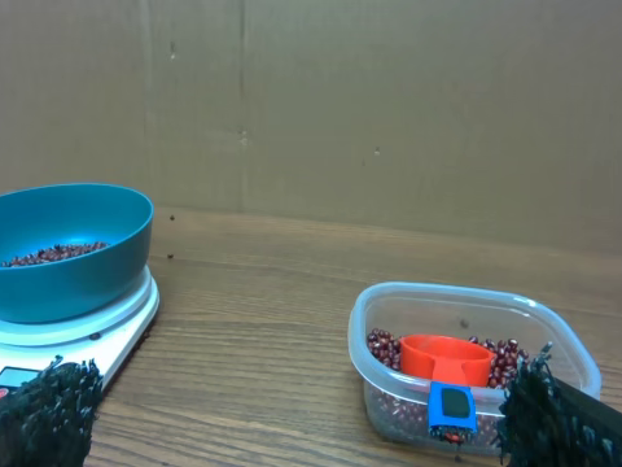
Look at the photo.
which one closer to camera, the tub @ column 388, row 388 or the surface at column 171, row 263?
the tub @ column 388, row 388
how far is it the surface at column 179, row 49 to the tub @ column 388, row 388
approx. 508 mm
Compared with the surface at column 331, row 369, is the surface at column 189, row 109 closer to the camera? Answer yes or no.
no
